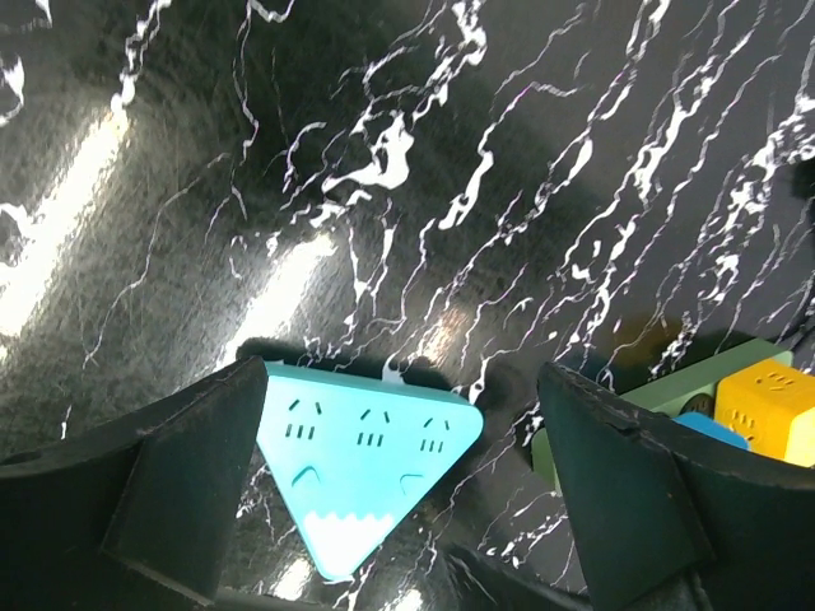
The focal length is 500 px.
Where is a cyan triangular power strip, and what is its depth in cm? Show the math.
Position in the image: (354, 448)
Opposite edges: (347, 577), (376, 380)
Size in pixels = √((376 − 347)² + (577 − 380)²) = 199 px
Actual size ≈ 11.7 cm
Depth = focal length × actual size ÷ size in pixels = 500 × 11.7 ÷ 199 = 29.4 cm
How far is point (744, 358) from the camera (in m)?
0.42
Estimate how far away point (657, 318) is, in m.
0.39
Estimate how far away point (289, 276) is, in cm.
27.5
